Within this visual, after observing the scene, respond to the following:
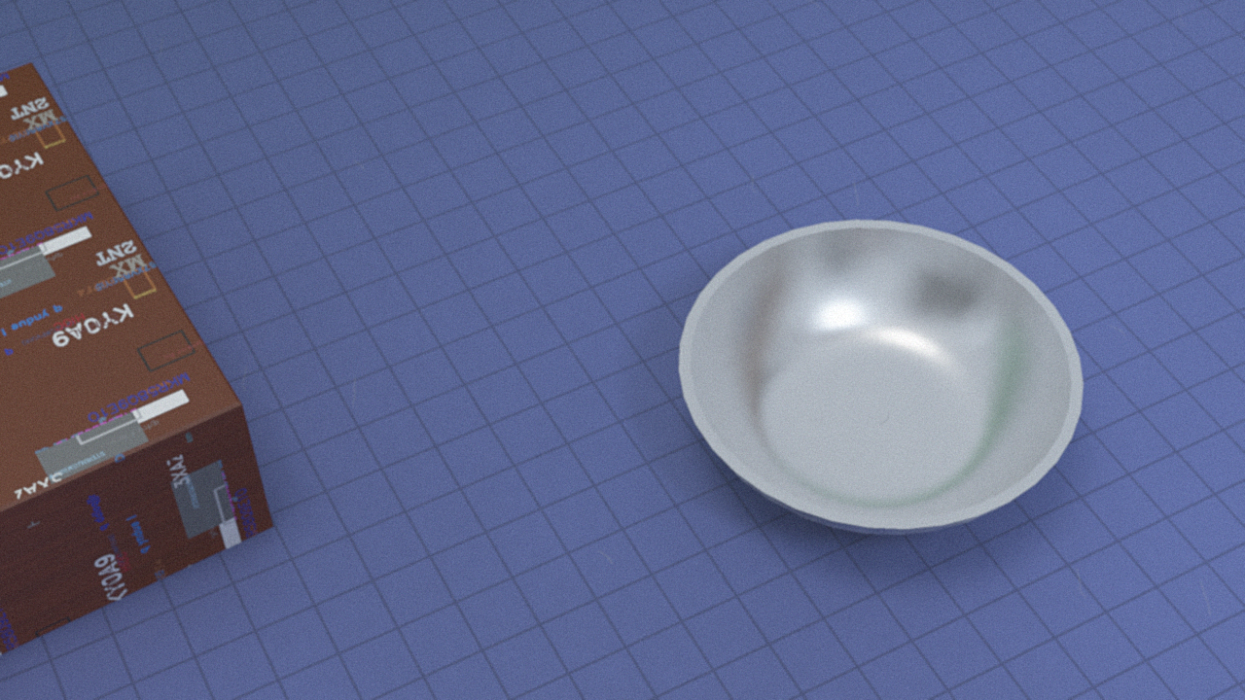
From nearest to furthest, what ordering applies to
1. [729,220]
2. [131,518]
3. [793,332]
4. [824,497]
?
[131,518] → [824,497] → [793,332] → [729,220]

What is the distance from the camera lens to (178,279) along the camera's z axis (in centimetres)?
55.0

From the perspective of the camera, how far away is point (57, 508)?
1.449ft

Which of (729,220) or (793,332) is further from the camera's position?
(729,220)

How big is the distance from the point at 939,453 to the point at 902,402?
2.0 centimetres

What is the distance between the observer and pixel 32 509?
0.437m

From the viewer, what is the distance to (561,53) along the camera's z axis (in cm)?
61.4

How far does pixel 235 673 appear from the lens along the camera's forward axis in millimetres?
464

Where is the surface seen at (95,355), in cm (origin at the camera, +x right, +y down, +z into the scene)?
(-13.0, 0.1, 46.1)

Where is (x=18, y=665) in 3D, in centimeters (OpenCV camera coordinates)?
(-15.0, 7.8, 46.5)

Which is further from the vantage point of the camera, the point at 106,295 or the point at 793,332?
the point at 793,332

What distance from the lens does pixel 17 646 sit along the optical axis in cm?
46.7

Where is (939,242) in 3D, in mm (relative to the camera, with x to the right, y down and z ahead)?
(88, -30, 519)

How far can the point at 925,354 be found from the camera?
523 millimetres

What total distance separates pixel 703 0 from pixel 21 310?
0.861 feet

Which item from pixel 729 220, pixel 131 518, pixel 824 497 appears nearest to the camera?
pixel 131 518

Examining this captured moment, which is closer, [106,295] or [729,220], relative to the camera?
[106,295]

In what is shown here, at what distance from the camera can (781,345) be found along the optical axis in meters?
0.522

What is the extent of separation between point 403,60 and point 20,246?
6.54 inches

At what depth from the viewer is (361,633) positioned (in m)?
0.471

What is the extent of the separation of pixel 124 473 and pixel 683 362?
144 mm

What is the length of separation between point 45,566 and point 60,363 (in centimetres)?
5.0

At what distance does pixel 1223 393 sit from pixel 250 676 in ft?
0.896
